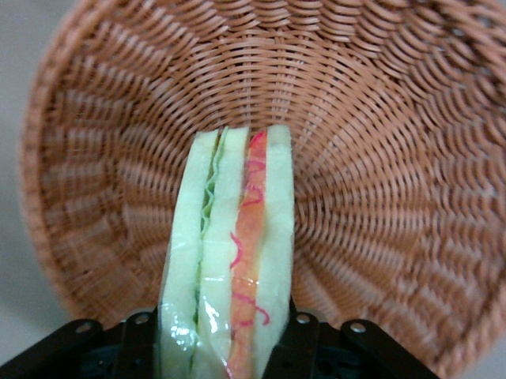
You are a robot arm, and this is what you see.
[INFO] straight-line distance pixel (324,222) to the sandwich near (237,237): 4 inches
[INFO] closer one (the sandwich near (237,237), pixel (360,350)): pixel (360,350)
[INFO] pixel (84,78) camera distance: 7 inches
